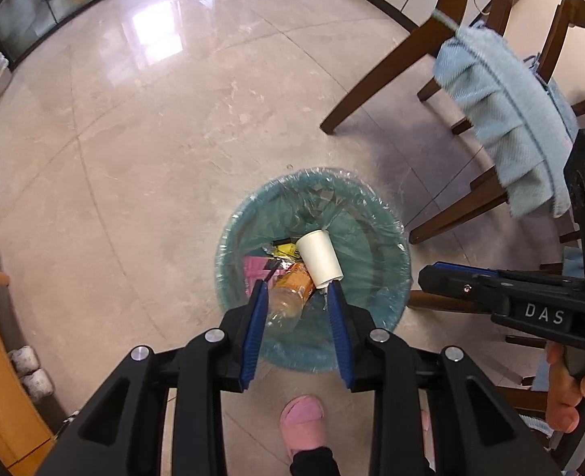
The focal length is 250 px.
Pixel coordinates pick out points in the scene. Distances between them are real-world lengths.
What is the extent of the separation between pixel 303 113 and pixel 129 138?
19.30 inches

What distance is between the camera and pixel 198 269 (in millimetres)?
520

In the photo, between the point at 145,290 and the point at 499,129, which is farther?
the point at 145,290

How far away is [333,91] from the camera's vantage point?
64.9cm

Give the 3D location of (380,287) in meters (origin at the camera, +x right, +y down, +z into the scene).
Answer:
(0.127, 0.073, 0.340)

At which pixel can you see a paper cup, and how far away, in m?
(319, 258), 0.417 m

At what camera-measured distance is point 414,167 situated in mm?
645

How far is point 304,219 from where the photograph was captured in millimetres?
404

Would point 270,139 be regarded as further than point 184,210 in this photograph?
Yes

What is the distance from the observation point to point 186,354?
2.66 inches

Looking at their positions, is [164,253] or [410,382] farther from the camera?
[164,253]

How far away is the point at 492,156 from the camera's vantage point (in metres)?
0.258

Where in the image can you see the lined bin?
(397, 237)

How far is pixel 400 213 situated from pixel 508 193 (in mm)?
354

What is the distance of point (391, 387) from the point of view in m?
0.053

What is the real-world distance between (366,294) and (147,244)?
0.476m

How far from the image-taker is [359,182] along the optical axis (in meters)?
0.300

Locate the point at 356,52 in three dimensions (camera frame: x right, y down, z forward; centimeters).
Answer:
(23.4, -68.2, 71.0)

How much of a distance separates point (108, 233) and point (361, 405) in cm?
77.2
